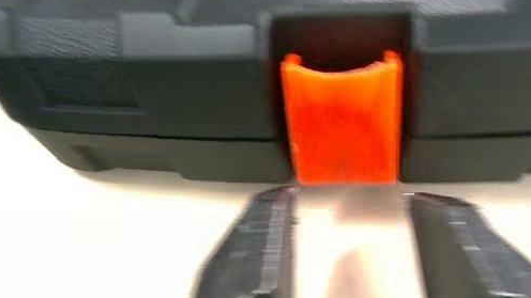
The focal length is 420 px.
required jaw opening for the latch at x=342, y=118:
3 cm
